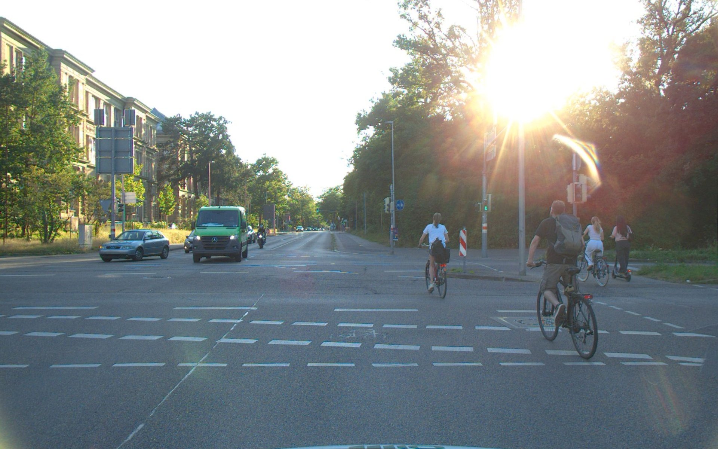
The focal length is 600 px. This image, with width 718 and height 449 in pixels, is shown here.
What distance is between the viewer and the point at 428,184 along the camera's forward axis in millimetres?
41057

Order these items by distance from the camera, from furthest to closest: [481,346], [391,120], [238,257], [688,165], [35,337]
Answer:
[391,120] → [688,165] → [238,257] → [35,337] → [481,346]

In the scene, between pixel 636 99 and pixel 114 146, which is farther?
pixel 636 99

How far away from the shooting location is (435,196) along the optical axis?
40531mm

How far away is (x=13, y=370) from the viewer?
640 centimetres

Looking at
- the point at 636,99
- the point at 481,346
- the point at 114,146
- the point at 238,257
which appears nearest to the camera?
the point at 481,346

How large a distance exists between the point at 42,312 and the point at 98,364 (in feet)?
16.6

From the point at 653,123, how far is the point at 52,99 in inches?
1484

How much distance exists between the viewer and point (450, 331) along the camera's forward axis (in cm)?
891

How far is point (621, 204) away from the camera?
35.5 meters

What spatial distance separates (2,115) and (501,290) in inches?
1401

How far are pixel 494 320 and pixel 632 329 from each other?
207 cm

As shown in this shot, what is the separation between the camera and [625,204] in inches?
1397

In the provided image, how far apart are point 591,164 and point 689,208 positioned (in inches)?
303

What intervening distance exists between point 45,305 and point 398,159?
38.0m

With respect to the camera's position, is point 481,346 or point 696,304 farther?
point 696,304

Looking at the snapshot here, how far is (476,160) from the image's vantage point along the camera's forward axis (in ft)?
122

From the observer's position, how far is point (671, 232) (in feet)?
121

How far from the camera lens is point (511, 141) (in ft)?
122

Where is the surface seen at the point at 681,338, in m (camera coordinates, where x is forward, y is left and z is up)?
(8.41, -4.41, -1.56)

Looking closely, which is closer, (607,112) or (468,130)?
(468,130)

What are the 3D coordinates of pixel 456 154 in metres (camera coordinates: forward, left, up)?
(38.05, -5.74, 4.00)

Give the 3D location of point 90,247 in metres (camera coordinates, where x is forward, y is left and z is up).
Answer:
(36.19, 16.45, -1.54)
